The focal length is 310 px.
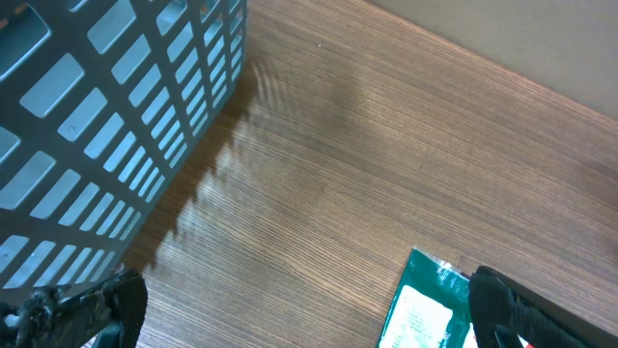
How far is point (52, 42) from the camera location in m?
0.115

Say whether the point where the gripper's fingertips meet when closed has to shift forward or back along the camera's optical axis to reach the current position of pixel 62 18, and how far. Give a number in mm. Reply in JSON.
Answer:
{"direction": "forward", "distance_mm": 19}

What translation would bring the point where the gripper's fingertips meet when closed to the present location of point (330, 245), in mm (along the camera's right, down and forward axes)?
(22, 39, 232)

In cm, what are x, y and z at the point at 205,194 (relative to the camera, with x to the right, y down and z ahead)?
(-11.1, 2.1, 33.0)

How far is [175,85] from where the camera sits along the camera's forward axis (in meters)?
0.214

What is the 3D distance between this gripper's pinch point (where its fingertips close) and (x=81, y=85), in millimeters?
131

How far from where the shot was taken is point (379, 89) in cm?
40.4

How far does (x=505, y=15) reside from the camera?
39.1 centimetres

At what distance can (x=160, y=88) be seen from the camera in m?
0.199

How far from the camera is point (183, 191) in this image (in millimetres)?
328

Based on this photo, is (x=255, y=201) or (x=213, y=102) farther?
(x=255, y=201)

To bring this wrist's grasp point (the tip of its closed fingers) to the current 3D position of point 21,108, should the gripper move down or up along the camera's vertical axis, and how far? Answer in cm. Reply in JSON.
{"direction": "up", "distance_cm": 5.8}

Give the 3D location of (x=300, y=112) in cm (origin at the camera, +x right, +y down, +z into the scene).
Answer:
(-1.2, -7.5, 37.8)

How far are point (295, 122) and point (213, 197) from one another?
0.128 m

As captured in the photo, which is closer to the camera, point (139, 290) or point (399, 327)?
point (139, 290)

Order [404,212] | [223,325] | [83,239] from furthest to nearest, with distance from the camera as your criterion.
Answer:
[404,212]
[223,325]
[83,239]

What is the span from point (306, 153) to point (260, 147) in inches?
2.09

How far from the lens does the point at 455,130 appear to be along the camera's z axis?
39.5 centimetres

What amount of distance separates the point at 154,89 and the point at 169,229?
6.62 inches

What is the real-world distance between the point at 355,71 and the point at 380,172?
142 millimetres

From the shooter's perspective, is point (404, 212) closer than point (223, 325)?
No

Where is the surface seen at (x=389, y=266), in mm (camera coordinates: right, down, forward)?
(83, 95, 327)

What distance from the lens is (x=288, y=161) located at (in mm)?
354

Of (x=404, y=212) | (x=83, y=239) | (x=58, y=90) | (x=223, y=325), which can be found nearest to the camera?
(x=58, y=90)

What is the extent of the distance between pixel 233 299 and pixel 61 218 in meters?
0.175

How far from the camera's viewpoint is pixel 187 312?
0.951 ft

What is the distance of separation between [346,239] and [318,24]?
0.292 metres
